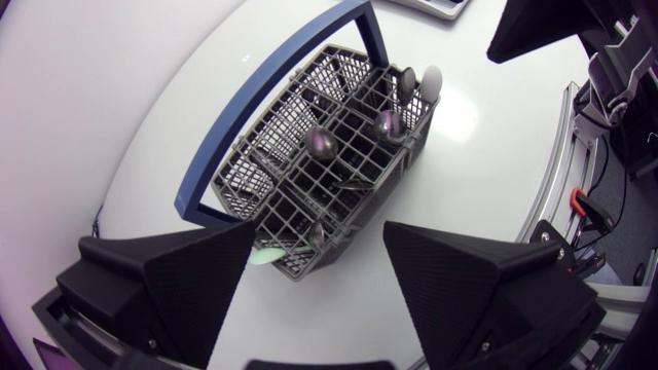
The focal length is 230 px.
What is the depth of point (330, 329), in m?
0.265
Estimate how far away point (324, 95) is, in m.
0.231
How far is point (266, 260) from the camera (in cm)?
17.2
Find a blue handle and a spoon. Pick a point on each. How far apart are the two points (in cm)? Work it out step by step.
Blue handle: pixel (353, 9), depth ≈ 13.7 cm
Spoon: pixel (389, 126), depth ≈ 18.5 cm
Gap across the image ≈ 8.6 cm
Depth gap = 18.5 − 13.7 = 4.8 cm
Straight-line distance = √(gap across the image² + depth gap²) = √(8.6² + 4.8²) = 9.8 cm
